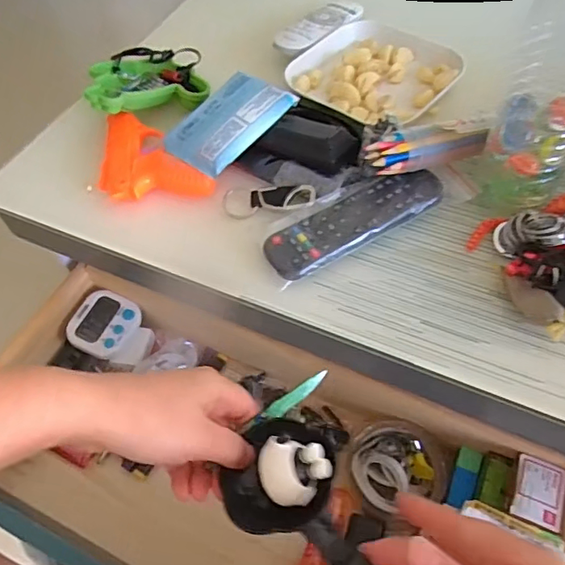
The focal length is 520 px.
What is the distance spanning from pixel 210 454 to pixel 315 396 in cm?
27.6

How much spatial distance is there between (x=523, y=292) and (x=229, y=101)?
28.5cm

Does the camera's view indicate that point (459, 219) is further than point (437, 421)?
No

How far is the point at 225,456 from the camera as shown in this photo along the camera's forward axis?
297mm

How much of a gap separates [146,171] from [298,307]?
0.18 metres

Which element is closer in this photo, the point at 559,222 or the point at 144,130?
the point at 559,222

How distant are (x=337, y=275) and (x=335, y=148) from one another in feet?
0.34

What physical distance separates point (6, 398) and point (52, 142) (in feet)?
1.06

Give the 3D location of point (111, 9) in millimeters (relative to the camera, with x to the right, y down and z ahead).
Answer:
(-621, -994, 1882)

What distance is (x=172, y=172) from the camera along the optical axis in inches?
17.21

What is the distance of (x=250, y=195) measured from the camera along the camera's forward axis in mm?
437

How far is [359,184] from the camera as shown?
423 mm

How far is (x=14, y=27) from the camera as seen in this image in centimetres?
234.2

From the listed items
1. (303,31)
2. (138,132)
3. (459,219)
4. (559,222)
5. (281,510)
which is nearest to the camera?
(281,510)

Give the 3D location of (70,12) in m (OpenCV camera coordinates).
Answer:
(-0.832, -1.060, 2.031)

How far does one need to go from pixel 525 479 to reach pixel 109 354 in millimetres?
410

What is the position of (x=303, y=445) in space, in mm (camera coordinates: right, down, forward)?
(12, 94, 298)

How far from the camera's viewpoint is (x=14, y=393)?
8.93 inches

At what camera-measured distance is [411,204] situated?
0.40 metres

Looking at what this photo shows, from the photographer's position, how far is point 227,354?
583mm

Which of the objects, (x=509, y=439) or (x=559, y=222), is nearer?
(x=559, y=222)

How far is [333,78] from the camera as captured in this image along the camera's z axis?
509 mm

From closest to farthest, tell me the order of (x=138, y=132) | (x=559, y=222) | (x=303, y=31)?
(x=559, y=222) < (x=138, y=132) < (x=303, y=31)
